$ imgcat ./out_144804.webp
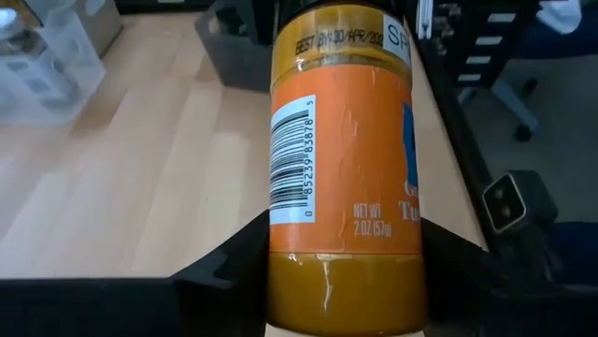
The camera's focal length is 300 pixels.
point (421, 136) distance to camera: 0.367 m
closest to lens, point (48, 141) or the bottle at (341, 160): The bottle at (341, 160)
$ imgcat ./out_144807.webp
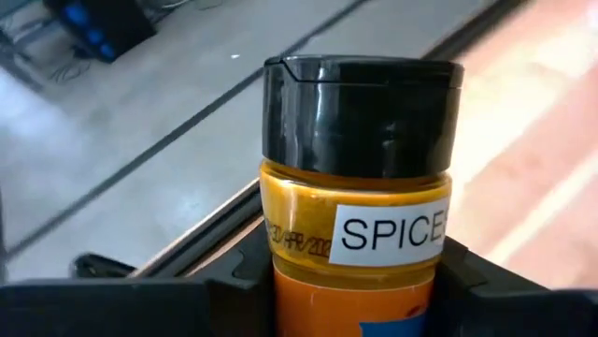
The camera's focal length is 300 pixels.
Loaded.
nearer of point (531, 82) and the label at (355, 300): The label at (355, 300)
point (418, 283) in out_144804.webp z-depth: 0.073 m
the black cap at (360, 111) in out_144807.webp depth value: 0.054 m
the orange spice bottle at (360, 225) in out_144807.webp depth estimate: 0.057 m
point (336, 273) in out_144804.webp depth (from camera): 0.067 m
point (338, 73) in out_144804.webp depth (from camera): 0.079 m
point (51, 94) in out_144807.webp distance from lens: 2.552 m
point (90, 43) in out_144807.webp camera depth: 2.264 m
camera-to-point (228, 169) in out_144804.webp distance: 0.347 m
